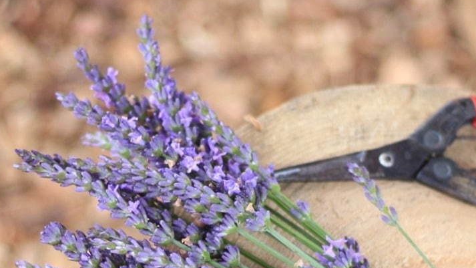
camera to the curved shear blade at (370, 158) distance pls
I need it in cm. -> Approximately 63.5cm.
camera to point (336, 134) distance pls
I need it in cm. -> Approximately 65.3cm.
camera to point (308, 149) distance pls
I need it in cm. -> Approximately 64.7cm.
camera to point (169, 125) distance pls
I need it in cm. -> Approximately 56.8cm.
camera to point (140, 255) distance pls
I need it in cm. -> Approximately 53.4cm.
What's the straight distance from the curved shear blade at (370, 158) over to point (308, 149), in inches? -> It comes to 1.2in.
